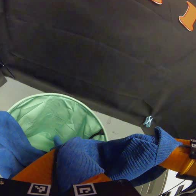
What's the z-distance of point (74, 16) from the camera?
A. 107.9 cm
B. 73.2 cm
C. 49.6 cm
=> C. 49.6 cm
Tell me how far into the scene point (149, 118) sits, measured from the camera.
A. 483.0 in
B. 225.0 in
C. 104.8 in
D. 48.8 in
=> D. 48.8 in
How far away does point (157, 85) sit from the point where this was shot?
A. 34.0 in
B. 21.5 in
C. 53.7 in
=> A. 34.0 in
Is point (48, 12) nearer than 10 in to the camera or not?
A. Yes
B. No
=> B. No
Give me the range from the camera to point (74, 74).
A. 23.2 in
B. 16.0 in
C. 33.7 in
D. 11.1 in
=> C. 33.7 in
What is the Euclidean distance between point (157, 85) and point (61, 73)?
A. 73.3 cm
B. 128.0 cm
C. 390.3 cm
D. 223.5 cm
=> A. 73.3 cm
